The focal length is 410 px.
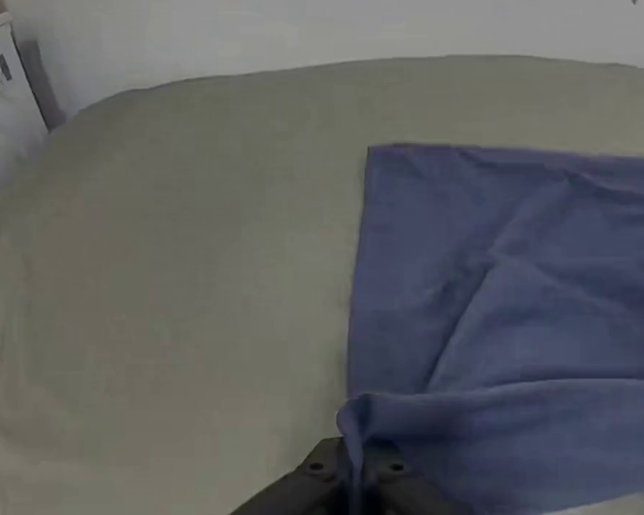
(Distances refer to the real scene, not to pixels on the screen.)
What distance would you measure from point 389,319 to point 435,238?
3.45 inches

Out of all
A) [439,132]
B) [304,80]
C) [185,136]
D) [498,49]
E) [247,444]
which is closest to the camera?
[247,444]

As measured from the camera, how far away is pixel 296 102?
2.138ft

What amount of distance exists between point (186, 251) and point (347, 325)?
179mm

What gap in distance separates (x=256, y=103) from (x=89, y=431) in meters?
0.59

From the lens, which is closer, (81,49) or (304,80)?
(304,80)

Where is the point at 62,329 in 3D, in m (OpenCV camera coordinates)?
(-0.232, 0.061, 0.318)

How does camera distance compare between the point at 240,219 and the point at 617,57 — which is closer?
the point at 240,219

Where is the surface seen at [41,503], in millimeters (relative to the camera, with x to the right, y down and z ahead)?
(-189, 157, 199)

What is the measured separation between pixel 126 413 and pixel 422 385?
194mm

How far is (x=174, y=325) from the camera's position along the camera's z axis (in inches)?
11.86

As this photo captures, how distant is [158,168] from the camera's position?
0.53 meters

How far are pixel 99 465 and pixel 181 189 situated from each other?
32.5 cm

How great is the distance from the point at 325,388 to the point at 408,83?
0.59 m

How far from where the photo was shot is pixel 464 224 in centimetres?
31.9

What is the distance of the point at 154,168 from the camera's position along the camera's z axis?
534 mm

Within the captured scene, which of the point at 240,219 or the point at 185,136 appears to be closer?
the point at 240,219

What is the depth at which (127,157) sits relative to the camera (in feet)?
1.93

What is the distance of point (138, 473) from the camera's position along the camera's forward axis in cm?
21.3

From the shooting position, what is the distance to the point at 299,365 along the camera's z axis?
0.845 ft

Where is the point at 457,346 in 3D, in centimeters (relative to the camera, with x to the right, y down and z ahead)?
(7.9, 5.2, 22.8)

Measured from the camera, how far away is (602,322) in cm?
22.4

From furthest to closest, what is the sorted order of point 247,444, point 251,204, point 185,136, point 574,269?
1. point 185,136
2. point 251,204
3. point 574,269
4. point 247,444
